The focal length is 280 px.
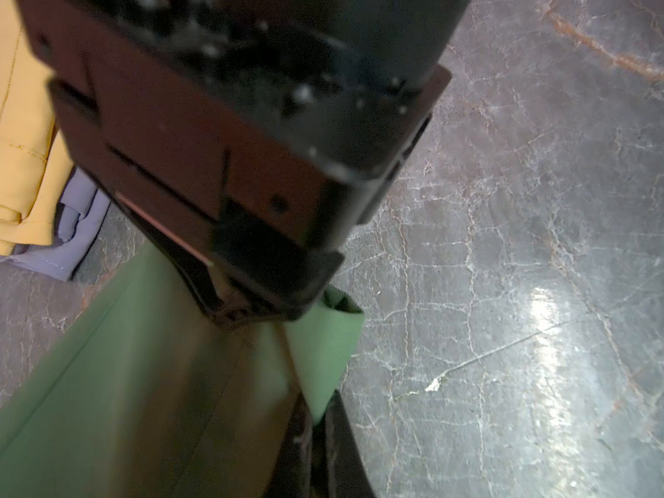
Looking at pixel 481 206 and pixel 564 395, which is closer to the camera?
pixel 564 395

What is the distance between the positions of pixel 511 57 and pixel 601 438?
0.621 ft

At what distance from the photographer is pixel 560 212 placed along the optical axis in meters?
0.15

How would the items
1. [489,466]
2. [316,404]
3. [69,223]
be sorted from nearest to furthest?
[316,404] < [489,466] < [69,223]

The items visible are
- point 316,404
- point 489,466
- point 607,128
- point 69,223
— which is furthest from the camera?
point 69,223

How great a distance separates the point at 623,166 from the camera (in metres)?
0.15

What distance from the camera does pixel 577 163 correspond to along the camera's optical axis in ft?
0.50

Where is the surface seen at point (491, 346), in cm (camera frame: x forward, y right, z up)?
(14.0, 7.6, -4.4)

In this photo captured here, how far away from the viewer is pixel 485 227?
0.505ft

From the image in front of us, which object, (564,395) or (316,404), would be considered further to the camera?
(564,395)

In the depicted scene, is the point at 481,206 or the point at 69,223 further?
the point at 69,223

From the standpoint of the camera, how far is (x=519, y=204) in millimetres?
154

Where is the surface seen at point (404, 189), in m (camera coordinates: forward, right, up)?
(0.167, 0.042, 0.033)

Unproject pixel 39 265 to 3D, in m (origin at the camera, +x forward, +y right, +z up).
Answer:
(0.173, -0.191, -0.010)

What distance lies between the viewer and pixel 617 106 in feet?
0.52

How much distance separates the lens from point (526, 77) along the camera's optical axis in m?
0.17

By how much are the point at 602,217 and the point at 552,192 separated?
2.4cm

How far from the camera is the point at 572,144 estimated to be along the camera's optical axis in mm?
156

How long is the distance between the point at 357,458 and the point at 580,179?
0.17m

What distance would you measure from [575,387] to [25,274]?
35.3 cm

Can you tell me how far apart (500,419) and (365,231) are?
105 millimetres

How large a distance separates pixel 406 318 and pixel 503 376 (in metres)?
0.05

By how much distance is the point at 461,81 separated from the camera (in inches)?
6.97
